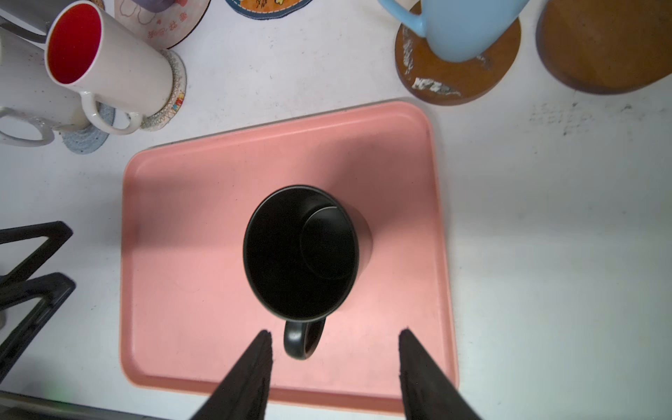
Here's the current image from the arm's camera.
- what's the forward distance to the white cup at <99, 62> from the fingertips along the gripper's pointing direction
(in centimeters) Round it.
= 20
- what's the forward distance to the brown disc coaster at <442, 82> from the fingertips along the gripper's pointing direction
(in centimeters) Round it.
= 19
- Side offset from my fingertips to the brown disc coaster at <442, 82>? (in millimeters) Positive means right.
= 100
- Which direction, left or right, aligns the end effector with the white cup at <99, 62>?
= left
